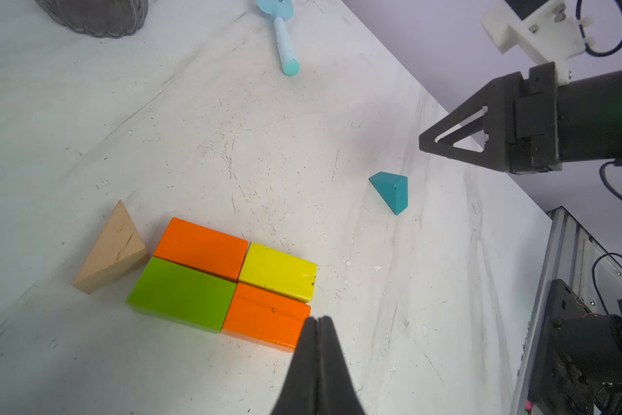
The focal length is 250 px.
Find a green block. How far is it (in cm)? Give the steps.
Location: (179, 294)
Edges: (137, 281), (227, 309)
Size in pixels = sqrt((227 - 137)**2 + (309 - 281)**2) = 94 px
True size ~ 6.0 cm
Depth = focal length * true size / size in pixels = 250 * 6.0 / 94 = 16.0 cm
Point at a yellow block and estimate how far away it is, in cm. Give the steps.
Location: (273, 271)
Edges: (244, 261), (314, 284)
Size in pixels = sqrt((314 - 244)**2 + (284 - 261)**2) = 74 px
True size ~ 5.9 cm
Depth = focal length * true size / size in pixels = 250 * 5.9 / 74 = 19.9 cm
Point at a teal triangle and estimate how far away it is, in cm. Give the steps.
Location: (390, 183)
Edges: (382, 197), (407, 178)
Size in pixels = sqrt((407 - 382)**2 + (197 - 178)**2) = 31 px
True size ~ 3.8 cm
Depth = focal length * true size / size in pixels = 250 * 3.8 / 31 = 30.6 cm
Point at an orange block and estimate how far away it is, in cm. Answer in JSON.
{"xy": [194, 246], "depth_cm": 18.5}
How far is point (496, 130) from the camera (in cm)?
19.5
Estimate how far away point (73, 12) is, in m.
0.250
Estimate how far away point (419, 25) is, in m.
0.570
